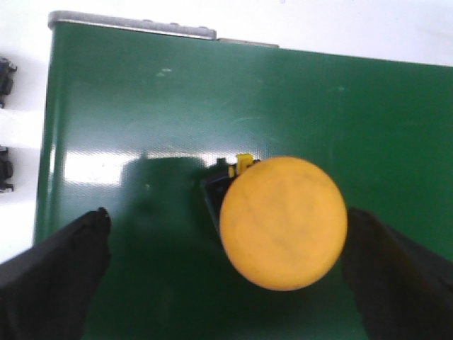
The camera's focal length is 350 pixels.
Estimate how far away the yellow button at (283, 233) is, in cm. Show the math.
True size ≈ 4.0 cm
Opposite edges: (283, 156), (283, 290)
Size in the image = 290 - 156 = 134 px
Depth = focal length * true size / size in the image = 350 * 4.0 / 134 = 10.4 cm
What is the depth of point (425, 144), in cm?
18.7
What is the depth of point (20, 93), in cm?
22.7
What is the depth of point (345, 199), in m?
0.181
